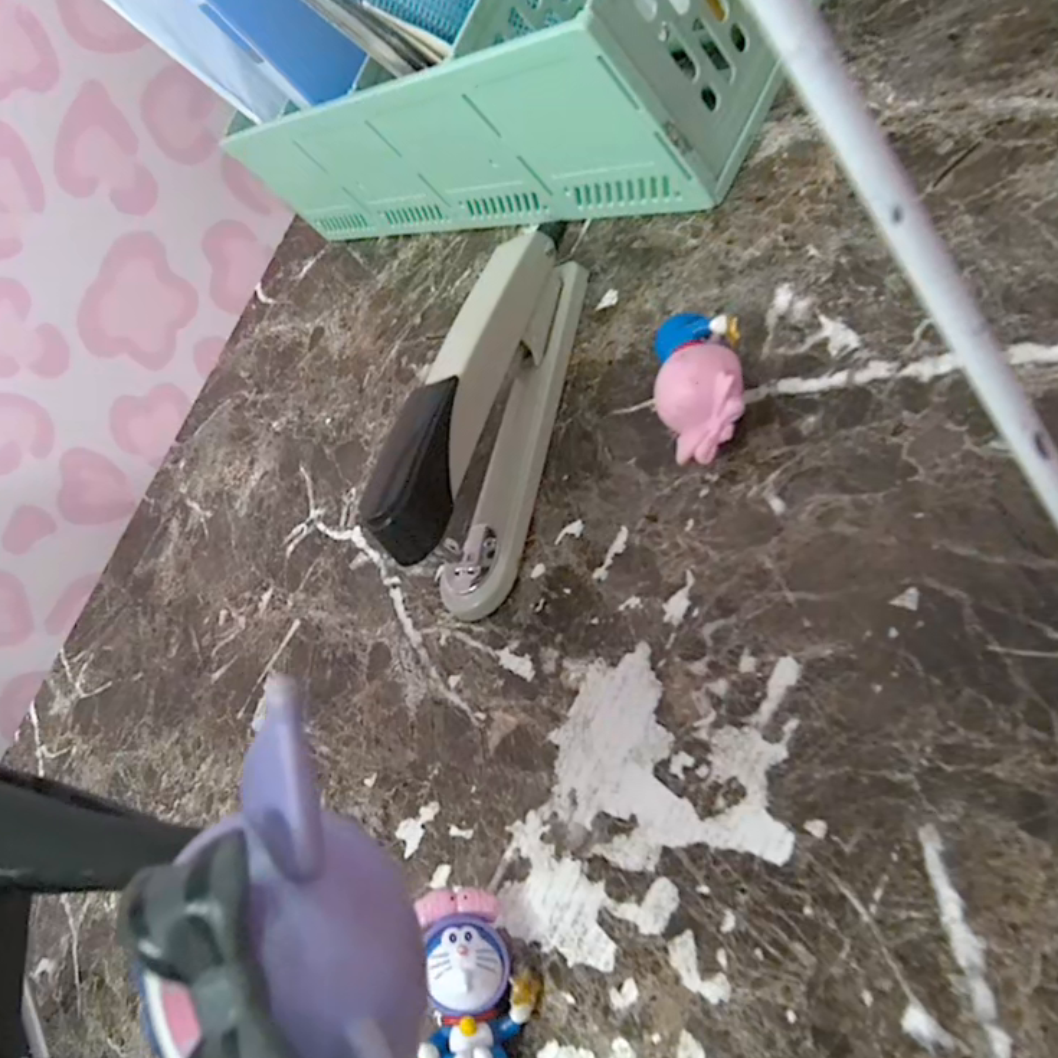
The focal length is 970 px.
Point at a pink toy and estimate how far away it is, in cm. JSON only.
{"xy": [695, 403], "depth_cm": 31.2}
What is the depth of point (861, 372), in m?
0.297
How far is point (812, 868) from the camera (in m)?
0.248
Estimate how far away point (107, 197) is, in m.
0.674
